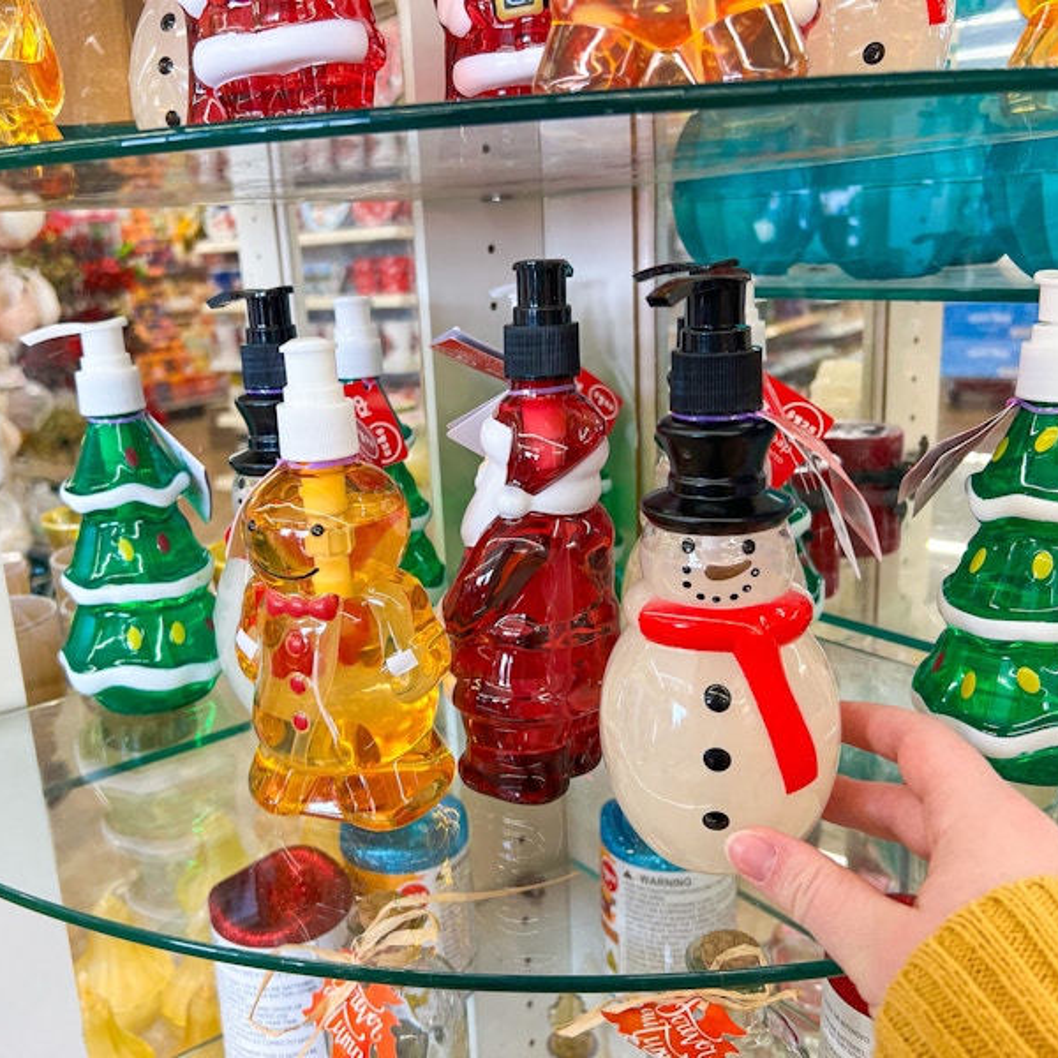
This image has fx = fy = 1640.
How long is the snowman soap dispenser at 718,610 in actual size? 203 millimeters
For my lab report, what is the width of the orange liquid bottle at 339,621? 72 millimeters
Estimate the actual length of the orange liquid bottle at 339,621. 186 millimeters
depth of the snowman's red scarf at 753,662 549 millimeters
